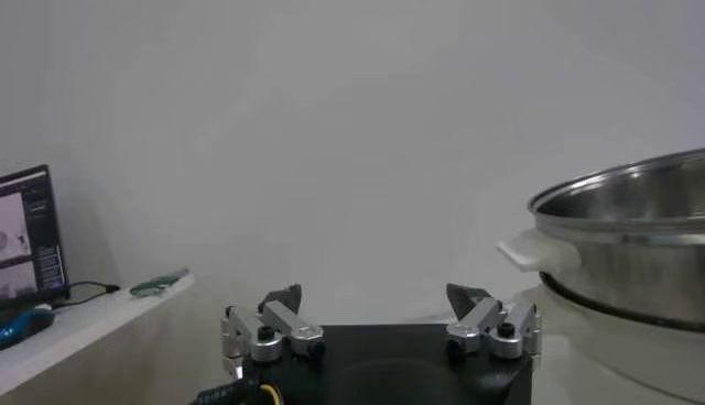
Q1. What depth would a depth sensor at the camera report for point (163, 166)? Round it. Reply in plain English.
A1. Looks like 70 cm.

Q2. Would you say point (671, 210) or the steamer at (629, 247) is farther from the camera? Reply in plain English.
A2. Point (671, 210), it's more distant.

Q3. Find the depth of point (207, 197). Round it. Reply in plain English.
A3. Around 70 cm.

Q4. Distance, point (163, 166) to point (671, 210)? Round it. Reply in plain English.
A4. I'd say 79 cm.

